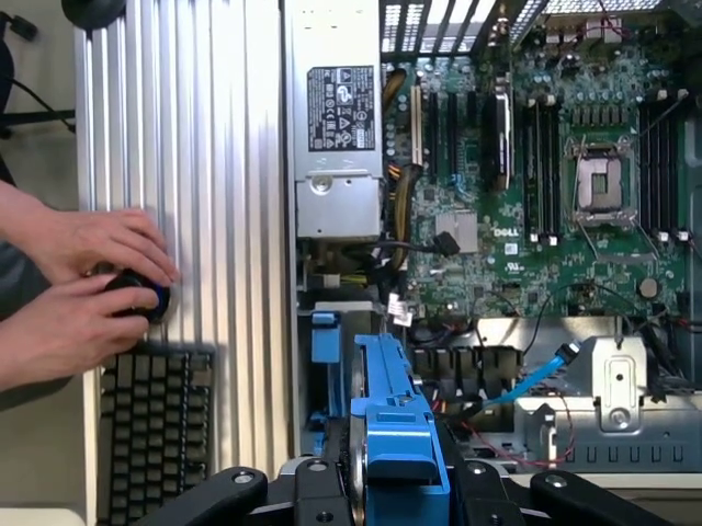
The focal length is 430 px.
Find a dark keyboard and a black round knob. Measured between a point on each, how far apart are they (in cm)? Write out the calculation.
Dark keyboard: pixel (157, 391), depth ≈ 46.9 cm
Black round knob: pixel (127, 278), depth ≈ 45.0 cm
Difference across the image ≈ 12.6 cm
Depth difference = 46.9 - 45.0 = 1.9 cm
Total distance = √(difference across the image² + depth difference²) = √(12.6² + 1.9²) = 12.7 cm
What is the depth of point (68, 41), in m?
1.411
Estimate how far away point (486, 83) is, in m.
0.467
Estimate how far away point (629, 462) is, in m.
0.387
